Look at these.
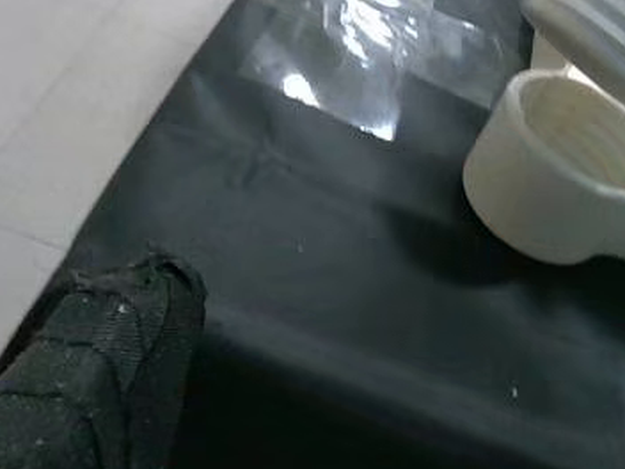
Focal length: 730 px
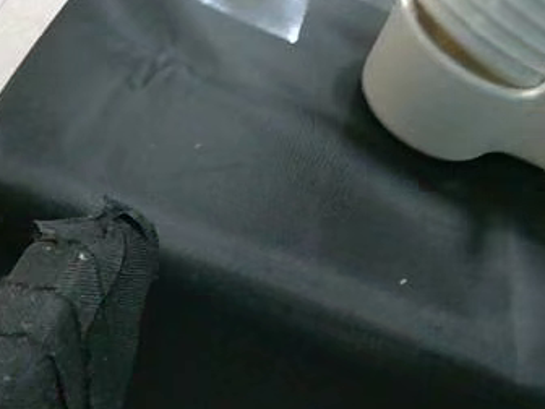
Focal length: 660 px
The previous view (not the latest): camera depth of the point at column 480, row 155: 224 millimeters.
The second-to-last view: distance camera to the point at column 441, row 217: 233 millimeters.
